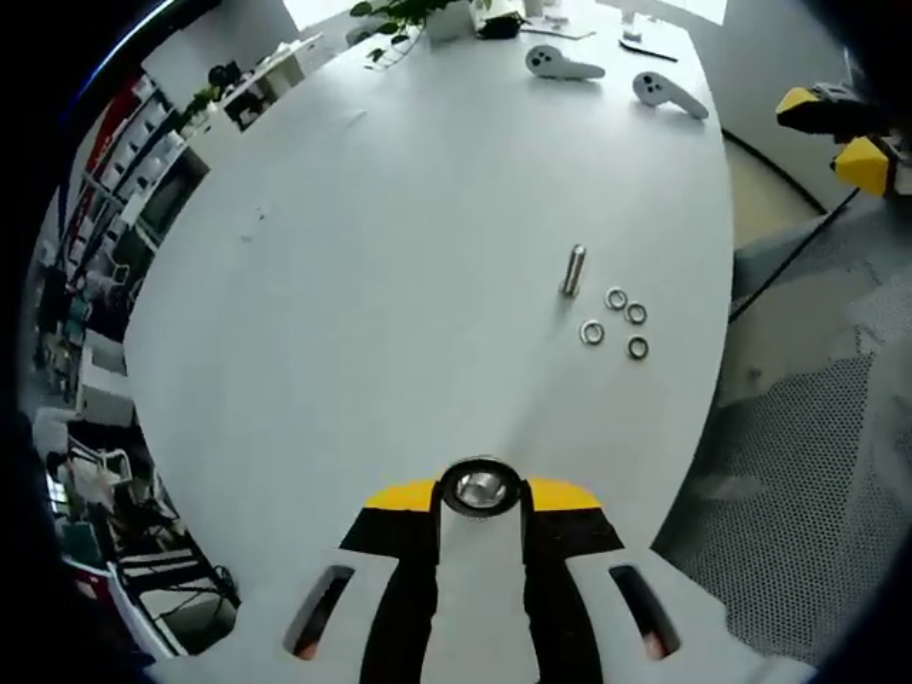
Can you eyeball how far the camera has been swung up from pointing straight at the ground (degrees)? Around 21 degrees
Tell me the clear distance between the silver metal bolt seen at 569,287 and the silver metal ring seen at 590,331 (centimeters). Around 2.2 centimetres
